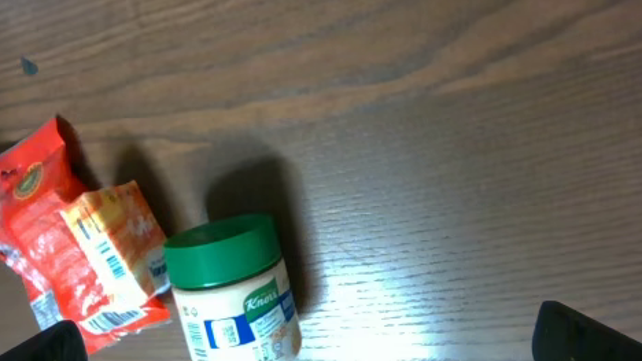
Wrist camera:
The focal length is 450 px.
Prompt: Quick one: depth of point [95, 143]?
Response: around 30.4 cm

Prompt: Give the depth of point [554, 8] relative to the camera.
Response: around 22.8 cm

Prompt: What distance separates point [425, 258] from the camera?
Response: around 26.5 cm

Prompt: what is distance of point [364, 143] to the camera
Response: around 26.1 cm

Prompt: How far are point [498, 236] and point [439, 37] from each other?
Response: around 11.4 cm

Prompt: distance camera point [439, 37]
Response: around 24.2 cm

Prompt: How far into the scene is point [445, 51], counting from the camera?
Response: around 24.3 cm

